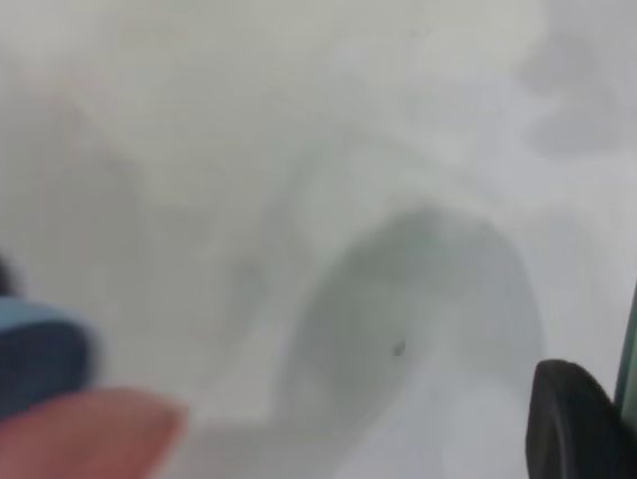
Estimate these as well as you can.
Give the depth of point (214, 282) relative to the camera.
Depth: 34.9 cm.
Which has the larger distance to the camera, point (607, 277) or point (243, 411)?
The more distant is point (607, 277).
Report the depth value at point (316, 62).
Point (316, 62) sits about 38.9 cm away.
Where along the depth axis is point (221, 58), counting from the camera?
37.8 cm or so.
How far is point (338, 153) from point (608, 85)?
Roughly 17.2 cm in a straight line.
How far into the scene is point (338, 153), counting from the camera?
38.1 cm from the camera.
need distance point (214, 282) to point (221, 58)
Looks like 12.3 cm.
